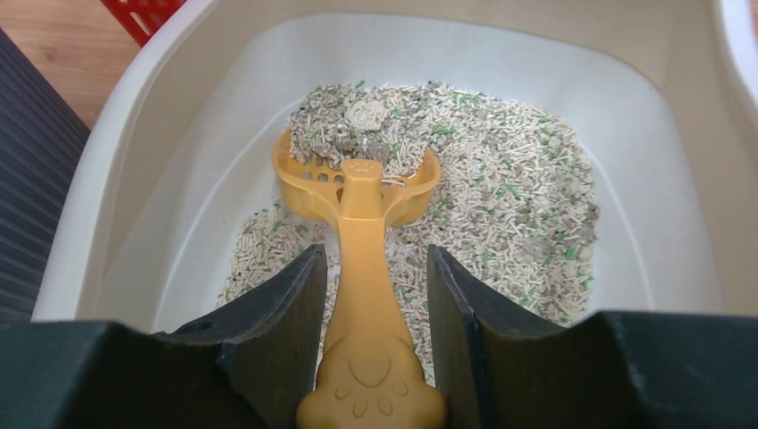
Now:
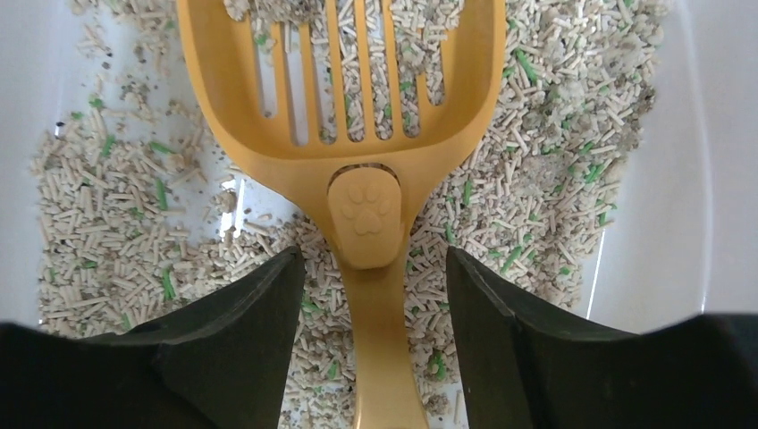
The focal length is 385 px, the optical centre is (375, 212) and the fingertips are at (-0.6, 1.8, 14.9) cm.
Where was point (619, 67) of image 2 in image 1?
[568, 191]
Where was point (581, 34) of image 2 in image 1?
[541, 175]
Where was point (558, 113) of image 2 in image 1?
[535, 212]
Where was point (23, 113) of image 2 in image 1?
[243, 205]
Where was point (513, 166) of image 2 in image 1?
[513, 244]
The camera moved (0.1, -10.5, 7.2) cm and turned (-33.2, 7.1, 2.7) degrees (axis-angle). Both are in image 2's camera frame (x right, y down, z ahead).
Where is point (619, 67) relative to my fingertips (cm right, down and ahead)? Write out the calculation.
Match in image 1: (568, 191)
Lens distortion: small
Corrected for the turn = (568, 191) rotated by (33.2, -7.1, -2.7) degrees = (541, -72)
Shift in y = -72 - 67 = -139 px
Pixels from centre = -72 - 212 = -284 px
Depth = (focal length × move down - pixels from centre × move ahead) / shift = (385 × (-10.5) - (-284) × 7.2) / (-139) = (-4042.5 - (-2044.8)) / (-139) = -1997.7 / (-139) = 14.4 cm
Right of the camera ≈ 9.3 cm
Down from the camera ≈ -5.5 cm
Offset = (right, down, depth) - fingertips = (9.3, -5.5, 14.4) - (-0.6, 1.8, 14.9) = (9.9, -7.3, -0.5) cm
Between the fingers? no
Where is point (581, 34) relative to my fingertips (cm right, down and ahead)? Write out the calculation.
Match in image 1: (541, 175)
Lens distortion: small
Corrected for the turn = (541, 175) rotated by (33.2, -7.1, -2.7) degrees = (514, -96)
Shift in y = -96 - 34 = -130 px
Pixels from centre = -96 - 212 = -308 px
Depth = (focal length × move down - pixels from centre × move ahead) / shift = (385 × (-10.5) - (-308) × 7.2) / (-130) = (-4042.5 - (-2217.6)) / (-130) = -1824.9 / (-130) = 14.0 cm
Right of the camera ≈ 7.6 cm
Down from the camera ≈ -6.6 cm
Offset = (right, down, depth) - fingertips = (7.6, -6.6, 14.0) - (-0.6, 1.8, 14.9) = (8.2, -8.4, -0.9) cm
Between the fingers? no
